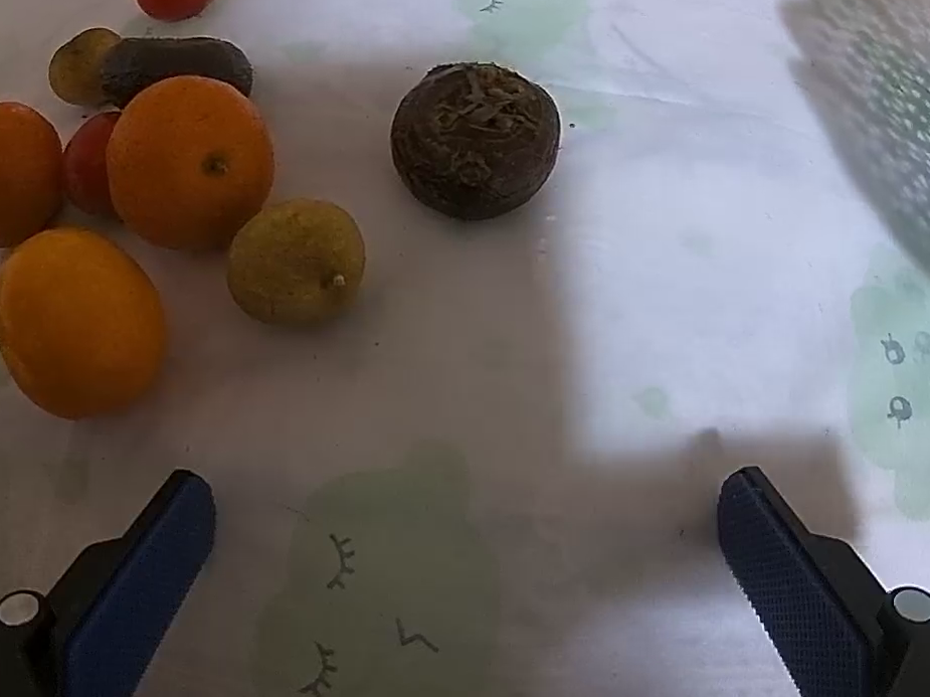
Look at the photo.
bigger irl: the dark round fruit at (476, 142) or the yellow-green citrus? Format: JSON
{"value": "dark round fruit"}
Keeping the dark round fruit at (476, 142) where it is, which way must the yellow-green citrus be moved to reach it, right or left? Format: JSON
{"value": "right"}
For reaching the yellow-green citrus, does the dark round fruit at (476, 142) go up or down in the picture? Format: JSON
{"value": "down"}
